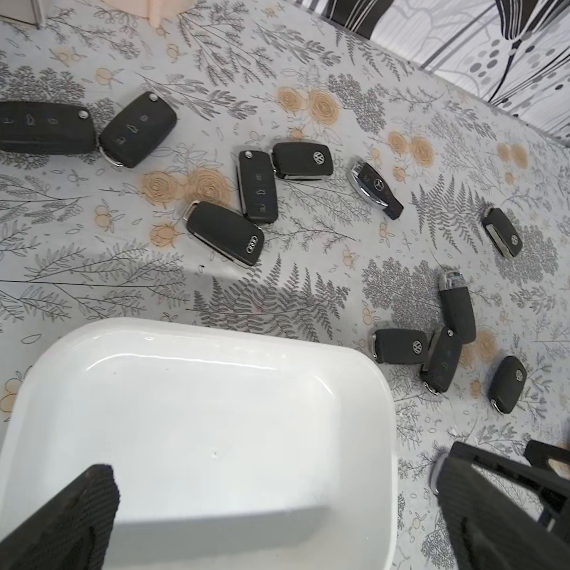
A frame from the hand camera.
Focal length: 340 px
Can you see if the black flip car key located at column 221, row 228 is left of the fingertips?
yep

